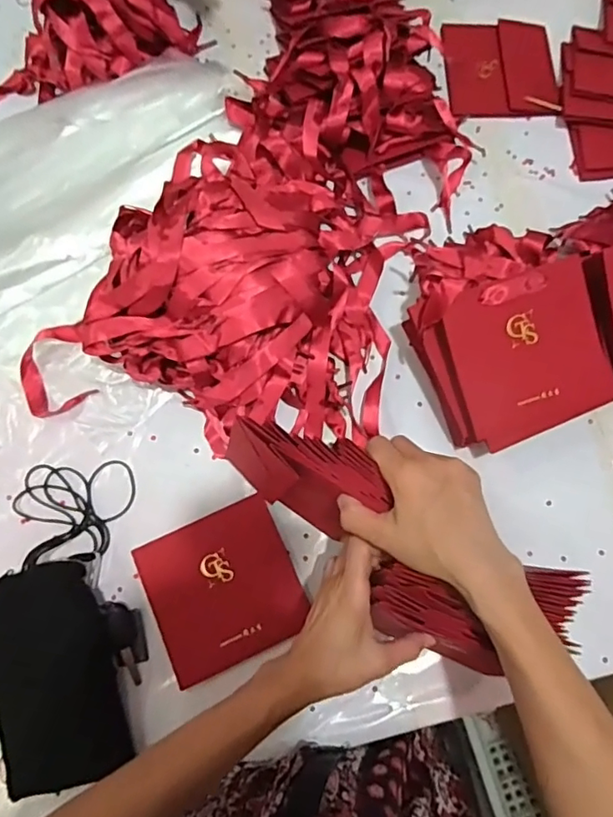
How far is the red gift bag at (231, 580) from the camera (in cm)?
53.3
